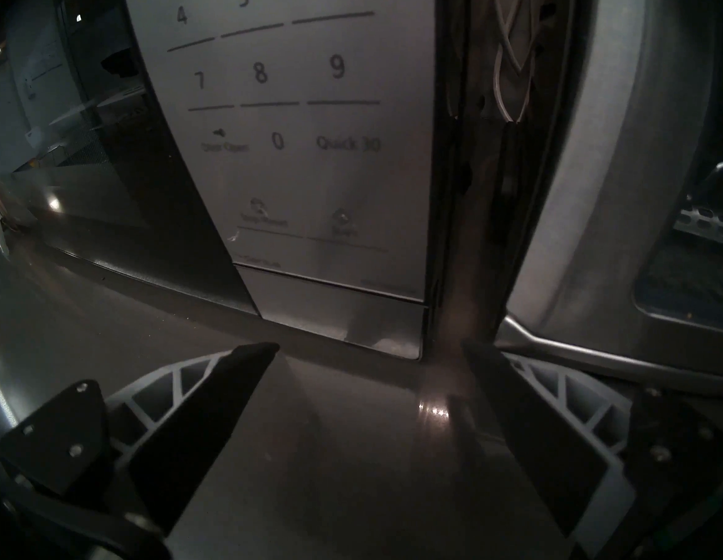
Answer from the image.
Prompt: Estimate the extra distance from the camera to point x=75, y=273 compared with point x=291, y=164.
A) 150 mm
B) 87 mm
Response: A

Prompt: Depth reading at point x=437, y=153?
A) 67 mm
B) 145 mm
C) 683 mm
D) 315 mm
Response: A

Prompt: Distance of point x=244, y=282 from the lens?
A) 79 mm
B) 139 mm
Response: B

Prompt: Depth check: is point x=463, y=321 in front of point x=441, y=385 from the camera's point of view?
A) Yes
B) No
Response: B

